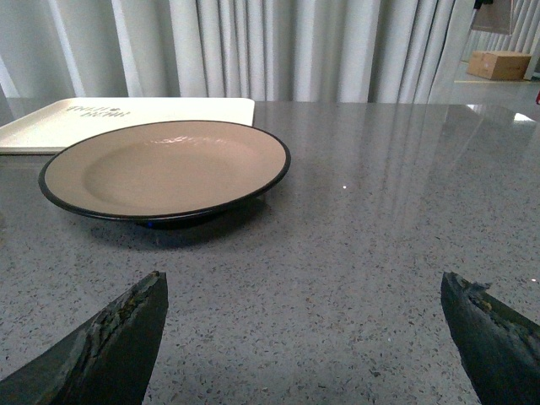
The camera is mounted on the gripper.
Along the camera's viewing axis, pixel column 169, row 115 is 60.0 centimetres out.
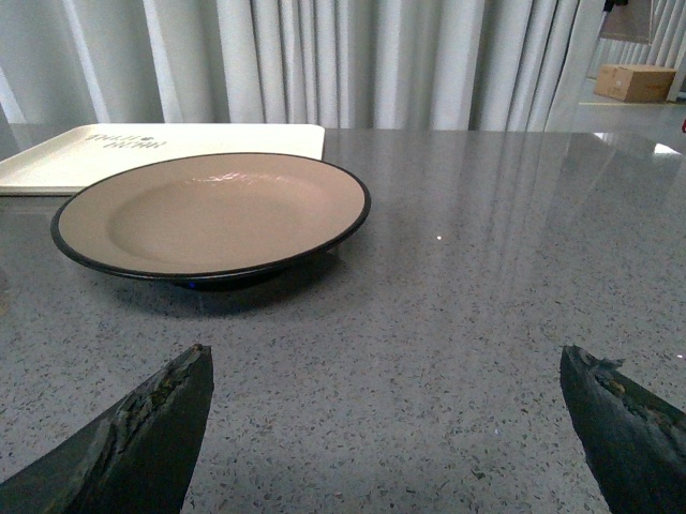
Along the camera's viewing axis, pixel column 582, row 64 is 65.0 centimetres out.
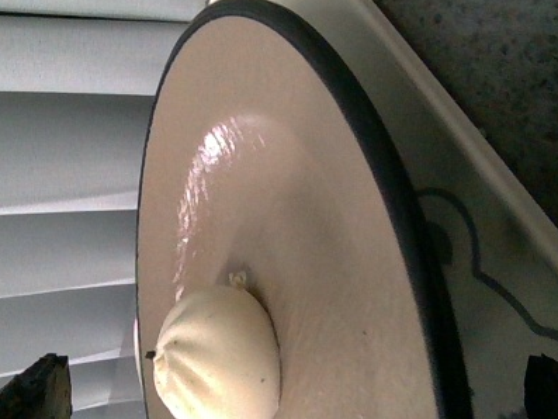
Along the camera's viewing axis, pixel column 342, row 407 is 15.6 centimetres out.
